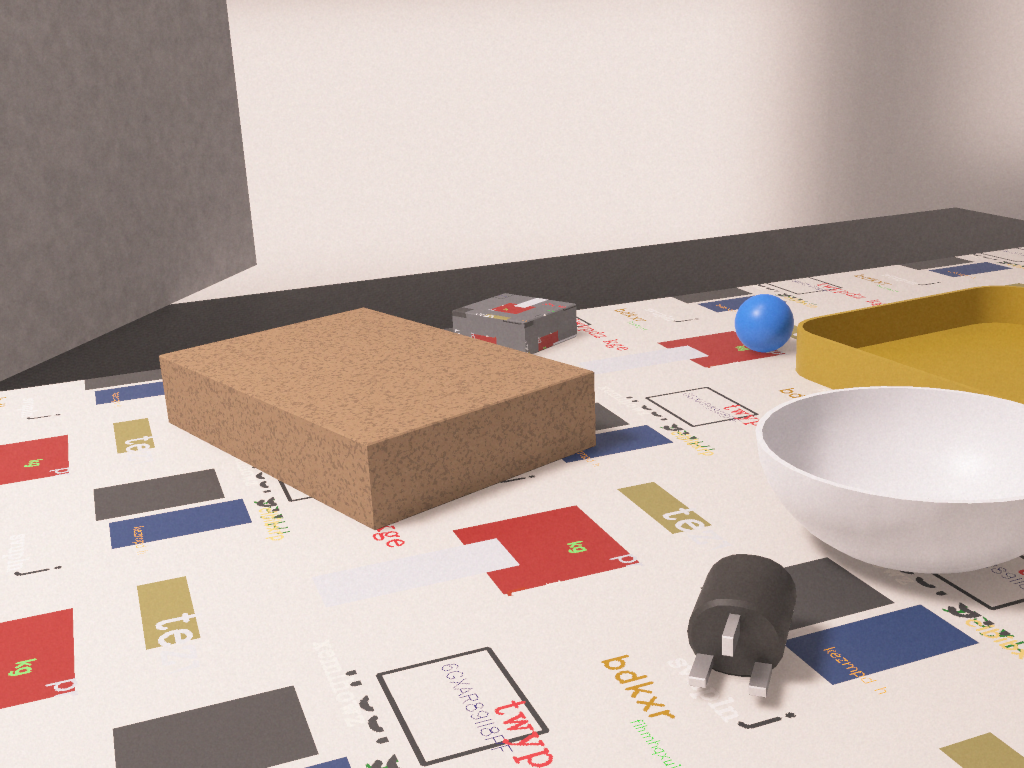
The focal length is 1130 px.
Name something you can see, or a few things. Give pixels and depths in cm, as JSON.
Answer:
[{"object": "ball", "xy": [764, 323], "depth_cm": 80.8}, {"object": "box", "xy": [517, 322], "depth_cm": 84.3}]

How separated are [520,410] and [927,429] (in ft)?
0.70

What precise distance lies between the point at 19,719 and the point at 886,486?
0.41m

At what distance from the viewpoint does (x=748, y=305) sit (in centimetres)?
81.8

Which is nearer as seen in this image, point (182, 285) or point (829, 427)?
point (829, 427)

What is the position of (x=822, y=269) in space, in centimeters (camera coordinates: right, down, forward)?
(142.8, -52.7, 517.8)

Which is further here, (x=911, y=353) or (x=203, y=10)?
(x=203, y=10)

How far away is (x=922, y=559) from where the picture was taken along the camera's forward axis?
18.53 inches

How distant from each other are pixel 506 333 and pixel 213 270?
190.17 inches

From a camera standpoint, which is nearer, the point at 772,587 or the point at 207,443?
the point at 772,587

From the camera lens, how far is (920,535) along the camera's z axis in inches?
18.06

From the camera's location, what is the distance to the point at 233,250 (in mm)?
5612

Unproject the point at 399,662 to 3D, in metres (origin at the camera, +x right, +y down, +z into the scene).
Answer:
(-0.045, 0.112, 0.451)

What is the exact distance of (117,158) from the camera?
15.309ft

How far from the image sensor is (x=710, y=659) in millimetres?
427

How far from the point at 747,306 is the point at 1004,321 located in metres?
0.21

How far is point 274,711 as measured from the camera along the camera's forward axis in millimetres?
423

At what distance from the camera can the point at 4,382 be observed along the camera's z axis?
4.04 metres
